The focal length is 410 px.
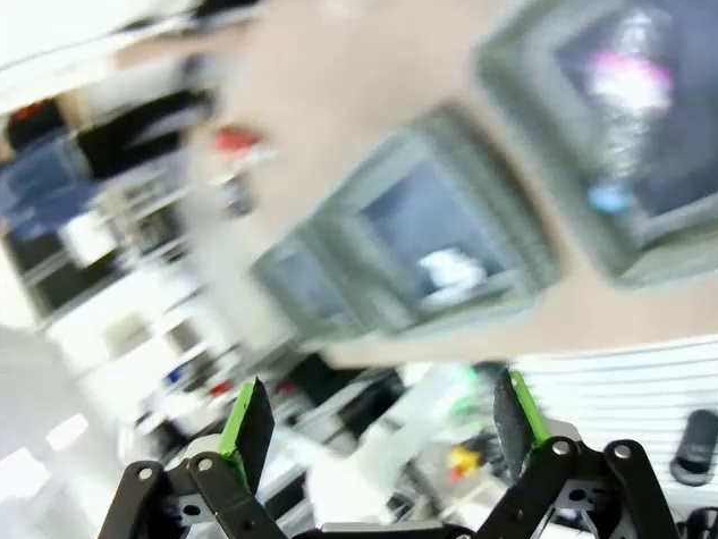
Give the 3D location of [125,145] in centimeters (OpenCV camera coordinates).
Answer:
(-168.7, -90.5, 259.0)

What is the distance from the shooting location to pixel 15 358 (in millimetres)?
3307

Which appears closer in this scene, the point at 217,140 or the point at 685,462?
the point at 685,462

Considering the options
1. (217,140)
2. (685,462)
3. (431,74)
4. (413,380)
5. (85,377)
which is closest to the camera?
(431,74)

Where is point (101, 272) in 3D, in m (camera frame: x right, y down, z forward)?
(-3.394, 0.026, 4.759)

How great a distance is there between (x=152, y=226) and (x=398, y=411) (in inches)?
179.25

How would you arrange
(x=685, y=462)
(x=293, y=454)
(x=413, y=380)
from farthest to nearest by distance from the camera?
(x=293, y=454), (x=413, y=380), (x=685, y=462)

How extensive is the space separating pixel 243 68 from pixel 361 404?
2830 millimetres

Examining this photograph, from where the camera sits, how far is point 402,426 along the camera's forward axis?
2.799ft

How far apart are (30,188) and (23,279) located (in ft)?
9.97

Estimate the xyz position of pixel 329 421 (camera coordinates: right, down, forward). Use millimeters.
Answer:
(-221, 1136, 2968)

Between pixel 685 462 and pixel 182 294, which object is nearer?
pixel 685 462

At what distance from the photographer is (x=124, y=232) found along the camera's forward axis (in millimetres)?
4284

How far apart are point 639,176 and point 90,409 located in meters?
5.78

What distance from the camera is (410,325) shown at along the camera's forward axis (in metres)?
0.60

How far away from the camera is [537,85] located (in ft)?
1.00

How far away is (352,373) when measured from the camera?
7.008 ft

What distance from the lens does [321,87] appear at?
1.707 feet

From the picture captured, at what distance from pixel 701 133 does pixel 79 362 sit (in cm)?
590.7

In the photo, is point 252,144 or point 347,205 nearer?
point 347,205

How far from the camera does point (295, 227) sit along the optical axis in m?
0.67

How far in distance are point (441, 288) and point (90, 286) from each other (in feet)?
17.93

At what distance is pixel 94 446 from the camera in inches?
145.84
